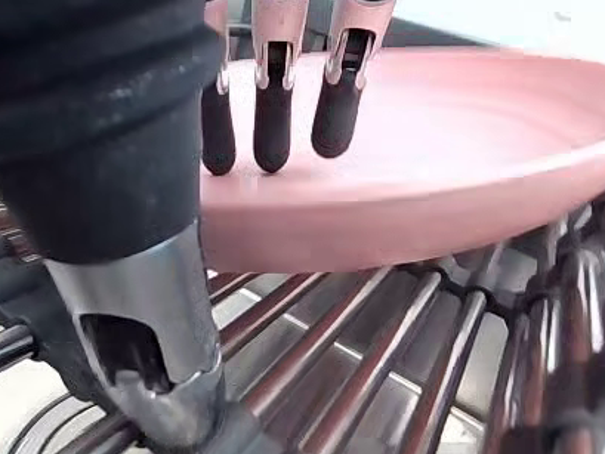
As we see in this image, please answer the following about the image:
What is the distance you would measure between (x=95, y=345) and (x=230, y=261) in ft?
0.149

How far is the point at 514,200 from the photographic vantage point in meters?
0.099

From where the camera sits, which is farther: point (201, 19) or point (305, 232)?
point (305, 232)

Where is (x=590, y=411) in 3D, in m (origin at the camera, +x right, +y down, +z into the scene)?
(0.049, 0.032, 0.085)

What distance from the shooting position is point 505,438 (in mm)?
92

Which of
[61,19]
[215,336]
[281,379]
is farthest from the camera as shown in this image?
[281,379]

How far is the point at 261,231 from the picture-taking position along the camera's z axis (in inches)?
3.76

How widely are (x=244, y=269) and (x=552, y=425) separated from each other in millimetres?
66

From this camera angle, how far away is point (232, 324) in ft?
0.444

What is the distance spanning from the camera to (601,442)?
80mm

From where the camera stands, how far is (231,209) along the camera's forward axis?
9.2 centimetres

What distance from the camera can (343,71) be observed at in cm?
13.0

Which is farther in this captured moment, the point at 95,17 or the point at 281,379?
the point at 281,379

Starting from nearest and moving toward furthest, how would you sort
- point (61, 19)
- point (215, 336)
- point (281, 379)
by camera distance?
point (61, 19), point (215, 336), point (281, 379)

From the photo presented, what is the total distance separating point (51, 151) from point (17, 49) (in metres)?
0.010

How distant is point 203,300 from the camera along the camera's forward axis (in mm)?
69

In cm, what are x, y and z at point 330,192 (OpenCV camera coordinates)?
(0.5, -0.7, 9.2)

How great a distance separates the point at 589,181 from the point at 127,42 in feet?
0.320

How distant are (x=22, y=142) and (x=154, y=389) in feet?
0.131

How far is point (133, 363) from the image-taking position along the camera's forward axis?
6.1 cm

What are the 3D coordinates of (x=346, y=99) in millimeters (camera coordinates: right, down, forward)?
(13, -38, 140)

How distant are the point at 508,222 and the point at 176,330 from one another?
7.5cm

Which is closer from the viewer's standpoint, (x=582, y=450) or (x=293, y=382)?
(x=582, y=450)
